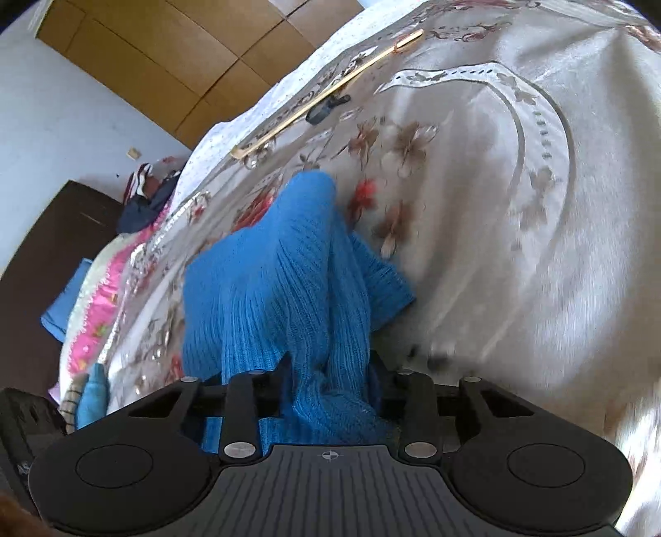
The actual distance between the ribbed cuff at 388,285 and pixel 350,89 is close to 367mm.
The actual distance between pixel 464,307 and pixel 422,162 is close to 106mm.
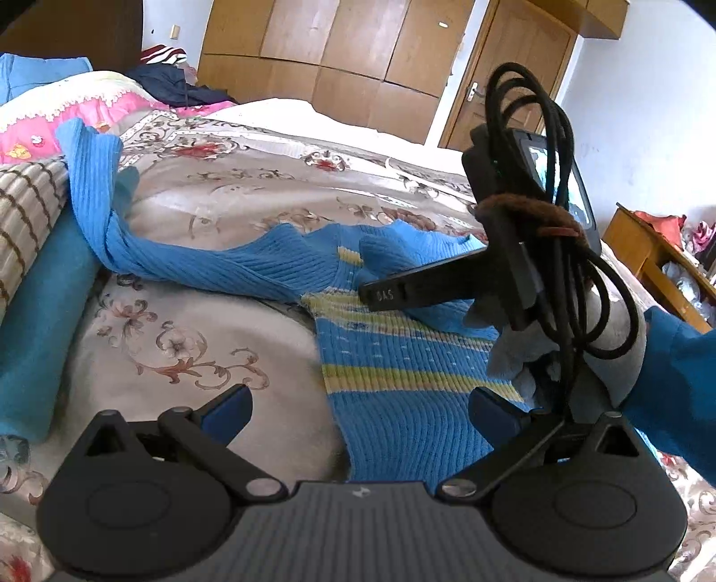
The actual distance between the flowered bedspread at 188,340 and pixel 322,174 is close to 478mm.
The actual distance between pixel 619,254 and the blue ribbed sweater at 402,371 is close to 1680mm.
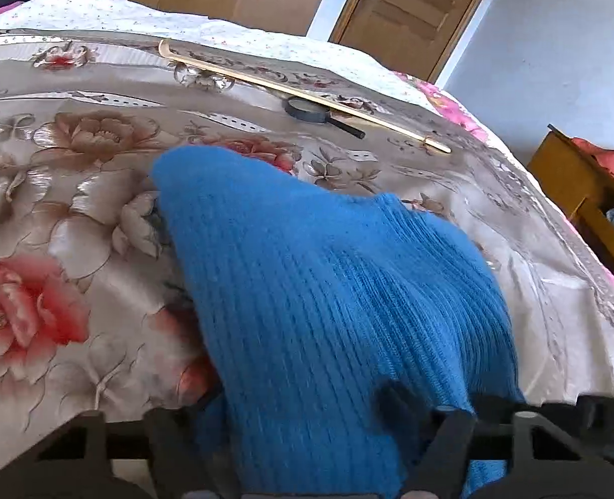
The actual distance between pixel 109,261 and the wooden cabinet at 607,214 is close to 1422mm.
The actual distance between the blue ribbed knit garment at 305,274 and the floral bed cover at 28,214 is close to 167mm.
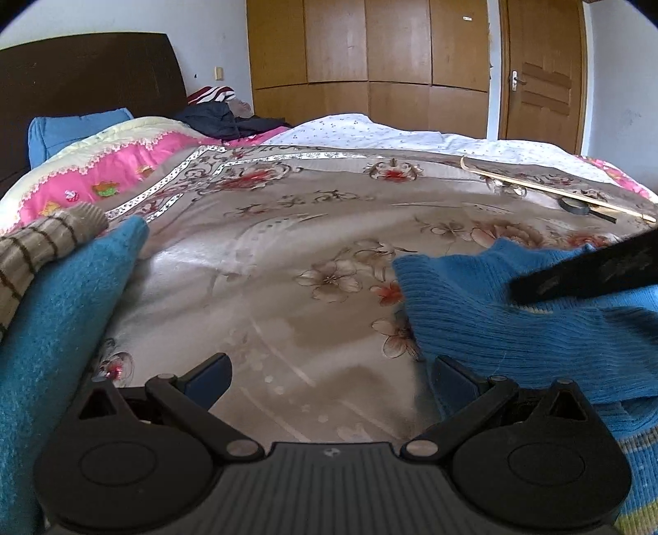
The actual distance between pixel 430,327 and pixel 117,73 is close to 1210mm.
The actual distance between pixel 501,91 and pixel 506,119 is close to 255mm.
